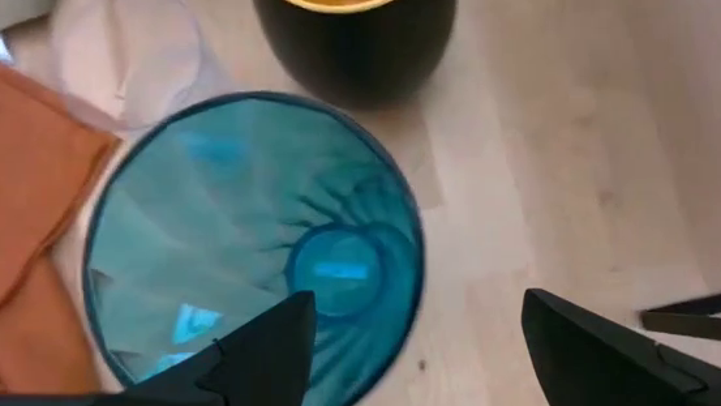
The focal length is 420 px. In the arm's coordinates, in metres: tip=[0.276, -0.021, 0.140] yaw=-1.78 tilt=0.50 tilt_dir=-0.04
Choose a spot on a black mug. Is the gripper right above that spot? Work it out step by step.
Black mug: at (359, 50)
Where the gripper would land: (417, 297)
Offset right in the picture: about -0.024 m
Offset up in the picture: about 0.109 m
Picture right, in the arm's axes = (cos(yaw), sin(yaw)) = (cos(-1.78), sin(-1.78)) = (-0.208, -0.978)
Picture up, in the arm's axes = (-sin(yaw), cos(yaw)) = (0.978, -0.208)
Move = offset right * picture right + offset up * picture up = -0.024 * (-0.208, -0.978) + 0.109 * (0.978, -0.208) = (0.112, 0.001) m
Target = tip + move = (0.276, -0.021) + (0.112, 0.001) = (0.388, -0.020) m
Length of the move = sqrt(0.112^2 + 0.001^2) = 0.112 m
Lined up (within 0.02 m)? 0.112 >= 0.02, so no
